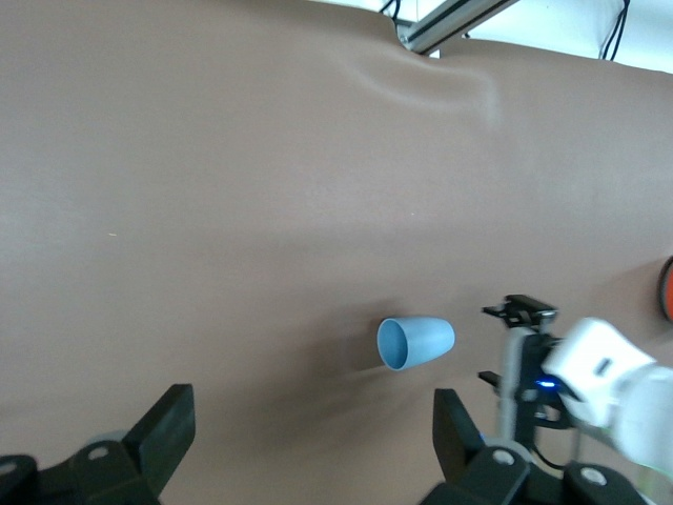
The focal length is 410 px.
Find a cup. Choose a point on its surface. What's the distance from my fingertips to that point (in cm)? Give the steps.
Where the fingertips would meet: at (314, 411), depth ≈ 16.4 cm
Cup: at (415, 342), depth ≈ 57.4 cm
Ahead = object depth − fingertip depth = 57.4 − 16.4 = 41.0 cm
Right of the fingertips ≈ 11.7 cm
Down from the fingertips ≈ 5.8 cm
Total distance = √(ahead² + right² + down²) = √(41.0² + 11.7² + 5.8²) = 43.0 cm
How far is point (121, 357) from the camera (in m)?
0.49
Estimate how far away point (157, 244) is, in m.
0.51
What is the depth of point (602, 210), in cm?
86.3
